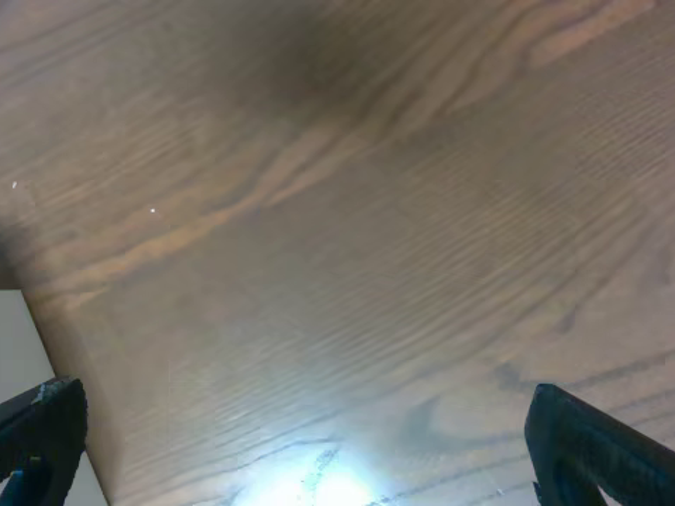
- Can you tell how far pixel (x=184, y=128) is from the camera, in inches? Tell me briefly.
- It's roughly 14.1 inches from the lens.
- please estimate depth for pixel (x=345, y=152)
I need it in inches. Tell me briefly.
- I'd say 13.8 inches.
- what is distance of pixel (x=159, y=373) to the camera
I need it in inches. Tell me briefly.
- 13.5 inches.
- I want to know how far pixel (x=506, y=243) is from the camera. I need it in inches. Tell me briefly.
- It's roughly 13.5 inches from the lens.
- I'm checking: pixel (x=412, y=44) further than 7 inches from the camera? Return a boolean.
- True
